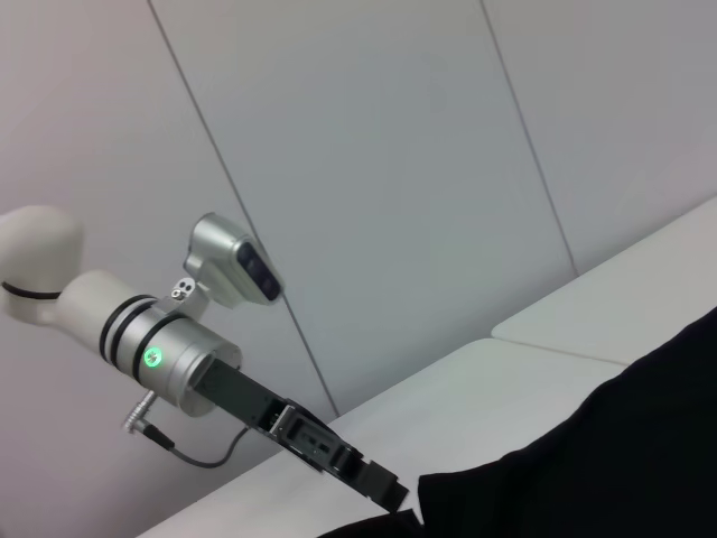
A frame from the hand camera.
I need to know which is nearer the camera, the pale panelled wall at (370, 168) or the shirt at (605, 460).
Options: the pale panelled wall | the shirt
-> the shirt
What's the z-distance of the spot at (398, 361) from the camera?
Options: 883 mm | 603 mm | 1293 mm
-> 883 mm
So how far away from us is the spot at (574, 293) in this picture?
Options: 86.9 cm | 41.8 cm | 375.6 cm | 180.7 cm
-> 86.9 cm
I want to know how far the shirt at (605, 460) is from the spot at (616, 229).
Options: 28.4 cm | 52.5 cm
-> 52.5 cm
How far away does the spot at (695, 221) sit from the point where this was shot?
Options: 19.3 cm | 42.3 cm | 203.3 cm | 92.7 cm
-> 92.7 cm
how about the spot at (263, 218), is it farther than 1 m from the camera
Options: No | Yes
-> No
